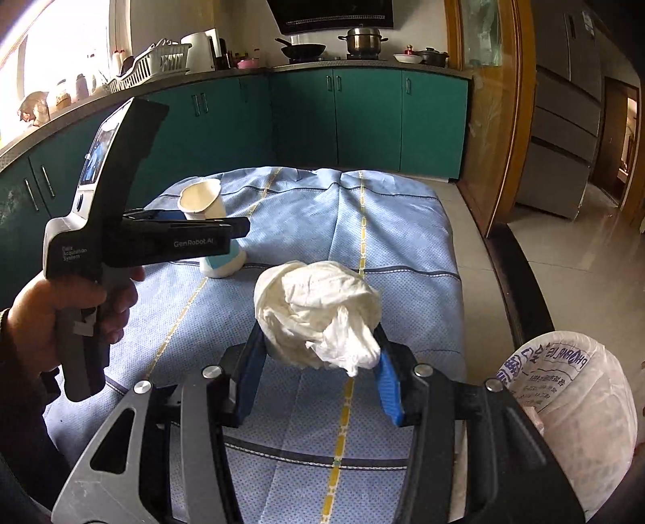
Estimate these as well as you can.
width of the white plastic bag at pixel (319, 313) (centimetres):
5
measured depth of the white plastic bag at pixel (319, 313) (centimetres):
10
